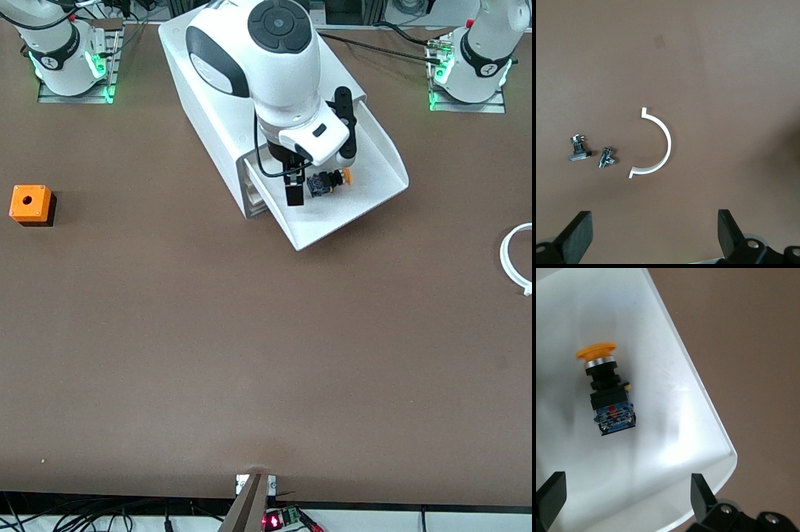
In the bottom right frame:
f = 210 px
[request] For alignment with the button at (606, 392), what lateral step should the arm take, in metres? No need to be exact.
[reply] left 0.02m
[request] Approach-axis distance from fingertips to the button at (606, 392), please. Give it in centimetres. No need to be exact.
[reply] 3cm
